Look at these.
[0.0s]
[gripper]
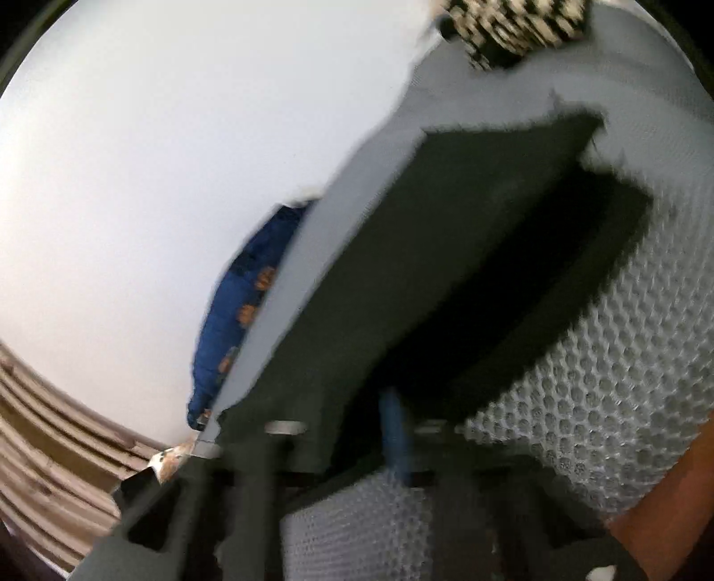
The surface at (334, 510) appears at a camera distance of 13.7 cm.
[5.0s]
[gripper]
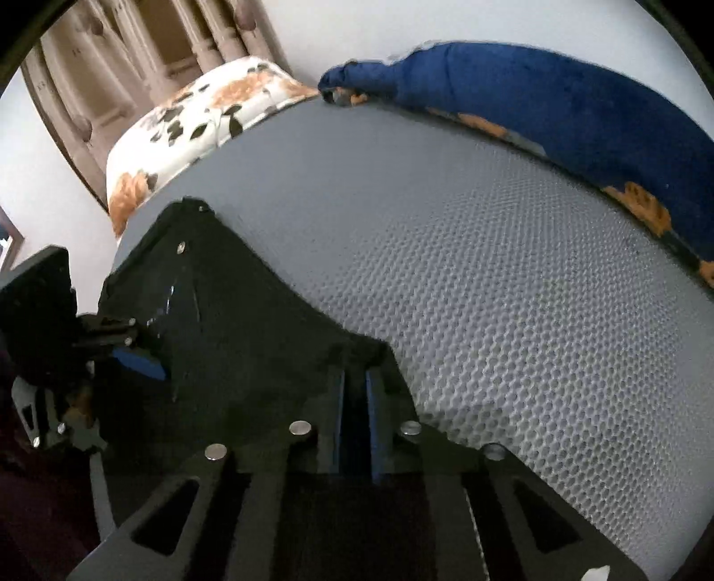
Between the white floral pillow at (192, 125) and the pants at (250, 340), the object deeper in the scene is the white floral pillow.
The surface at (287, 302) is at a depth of 15.7 cm.
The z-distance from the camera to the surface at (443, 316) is 14.5 cm.
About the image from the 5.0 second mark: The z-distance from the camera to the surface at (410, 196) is 20.9 cm.
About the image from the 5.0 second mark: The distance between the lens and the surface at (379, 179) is 23.4 cm.
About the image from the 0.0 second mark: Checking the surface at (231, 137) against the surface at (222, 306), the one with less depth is the surface at (231, 137).
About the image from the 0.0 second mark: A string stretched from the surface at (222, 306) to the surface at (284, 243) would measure 21.9 cm.
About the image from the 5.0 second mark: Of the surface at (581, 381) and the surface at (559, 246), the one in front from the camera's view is the surface at (581, 381).
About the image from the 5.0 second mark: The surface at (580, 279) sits 12.9 cm from the camera.
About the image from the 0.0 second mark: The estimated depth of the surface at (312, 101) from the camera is 46.6 cm.
